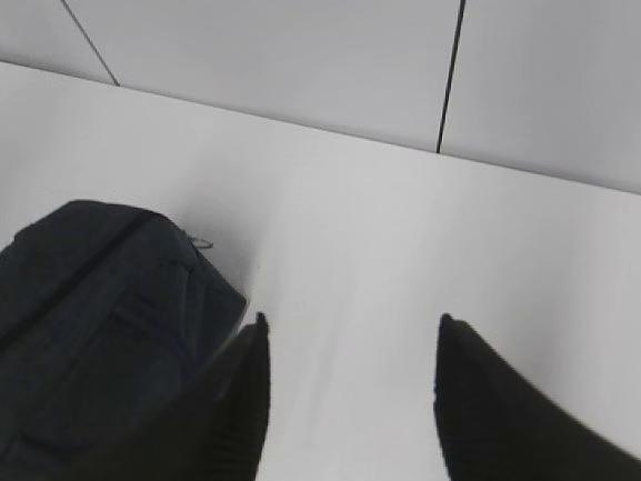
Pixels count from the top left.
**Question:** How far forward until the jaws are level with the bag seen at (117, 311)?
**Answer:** 9.2 inches

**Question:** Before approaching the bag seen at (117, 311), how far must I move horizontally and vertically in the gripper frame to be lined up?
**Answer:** 6.3 inches to the left / 4.9 inches down

